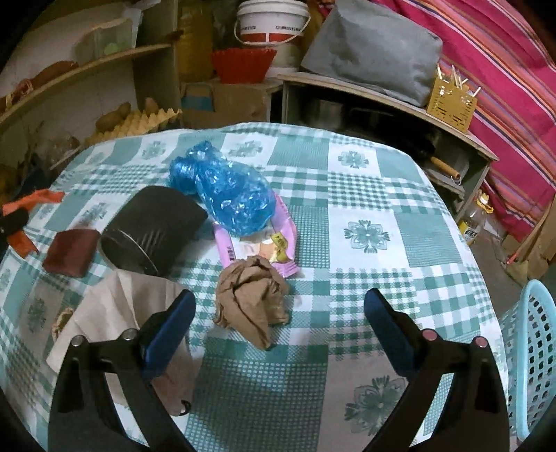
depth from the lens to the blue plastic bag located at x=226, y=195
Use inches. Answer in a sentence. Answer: In camera coordinates, the blue plastic bag located at x=226, y=195 has a depth of 6.7 inches.
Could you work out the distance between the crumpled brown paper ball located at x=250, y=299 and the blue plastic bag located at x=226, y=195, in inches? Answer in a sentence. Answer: Going straight from the crumpled brown paper ball located at x=250, y=299 to the blue plastic bag located at x=226, y=195 covers 3.7 inches.
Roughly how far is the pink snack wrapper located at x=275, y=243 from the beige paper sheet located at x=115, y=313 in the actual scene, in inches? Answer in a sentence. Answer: Measured in 3D, the distance from the pink snack wrapper located at x=275, y=243 to the beige paper sheet located at x=115, y=313 is 5.1 inches.
